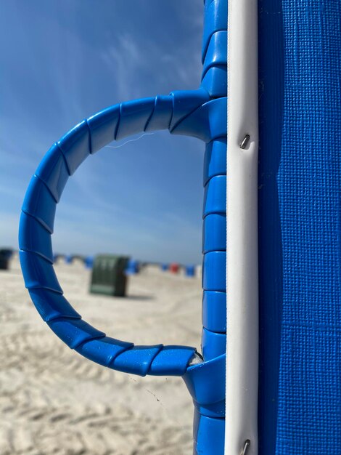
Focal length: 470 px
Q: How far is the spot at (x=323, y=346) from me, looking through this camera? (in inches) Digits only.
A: 9.2
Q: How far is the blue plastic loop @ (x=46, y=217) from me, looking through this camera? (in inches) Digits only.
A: 9.8
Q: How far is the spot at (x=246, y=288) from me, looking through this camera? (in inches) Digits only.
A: 9.3
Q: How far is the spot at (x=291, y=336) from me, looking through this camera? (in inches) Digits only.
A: 9.3
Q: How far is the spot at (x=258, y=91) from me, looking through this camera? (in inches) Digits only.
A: 10.2
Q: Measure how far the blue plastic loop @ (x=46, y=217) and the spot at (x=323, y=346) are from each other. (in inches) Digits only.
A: 6.2
